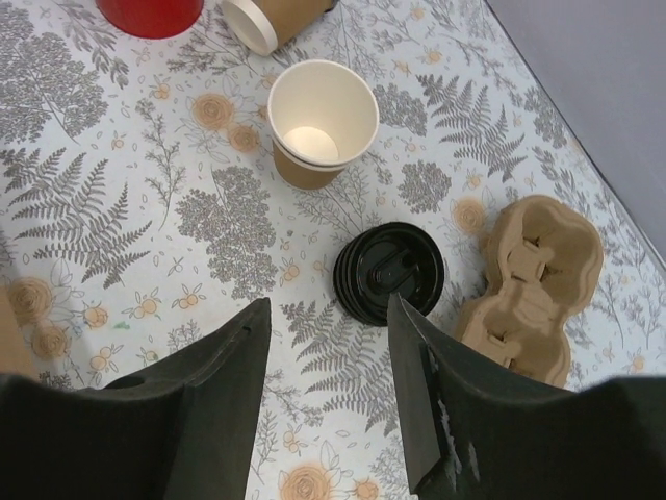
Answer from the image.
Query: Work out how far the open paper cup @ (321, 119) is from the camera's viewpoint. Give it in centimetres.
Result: 38.4 cm
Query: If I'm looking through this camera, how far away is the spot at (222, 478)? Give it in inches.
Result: 3.3 in
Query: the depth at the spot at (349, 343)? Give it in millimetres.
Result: 390 mm
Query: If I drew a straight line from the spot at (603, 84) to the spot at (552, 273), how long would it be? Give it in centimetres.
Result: 23.2 cm
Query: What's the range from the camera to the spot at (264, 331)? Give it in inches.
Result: 5.3 in
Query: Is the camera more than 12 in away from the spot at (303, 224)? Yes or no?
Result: Yes
